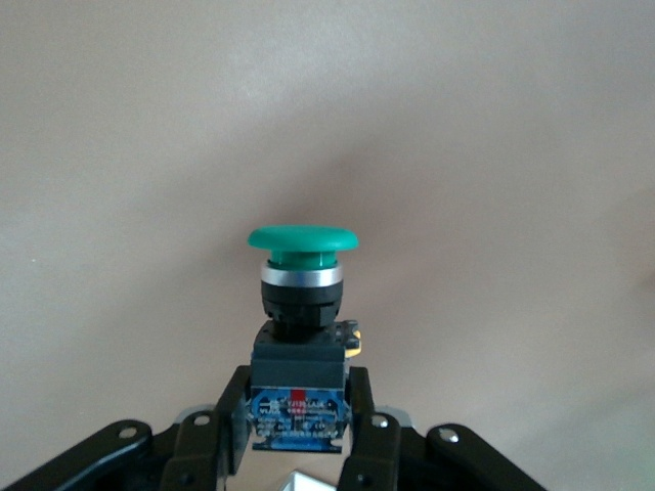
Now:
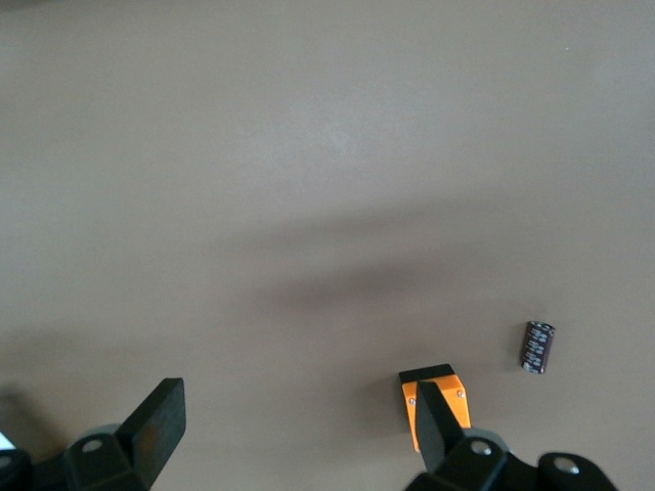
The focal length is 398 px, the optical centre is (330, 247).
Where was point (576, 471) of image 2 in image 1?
on the gripper
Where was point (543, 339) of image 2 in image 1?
out of view
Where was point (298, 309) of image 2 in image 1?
[532, 213]
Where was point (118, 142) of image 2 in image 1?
[185, 55]
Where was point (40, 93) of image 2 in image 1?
[26, 17]
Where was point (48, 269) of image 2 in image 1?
[158, 291]
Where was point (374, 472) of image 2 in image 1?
out of view
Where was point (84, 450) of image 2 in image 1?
on the gripper
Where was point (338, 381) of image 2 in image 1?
[605, 291]
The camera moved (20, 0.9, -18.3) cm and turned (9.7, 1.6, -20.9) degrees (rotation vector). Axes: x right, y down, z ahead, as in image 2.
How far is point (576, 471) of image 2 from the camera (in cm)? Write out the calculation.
Match in image 1: it moves with the camera, so can't triangulate
Depth ≈ 9.2 cm
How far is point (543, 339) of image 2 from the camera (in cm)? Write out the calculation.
Match in image 1: out of view, so can't triangulate
Depth ≈ 50.0 cm
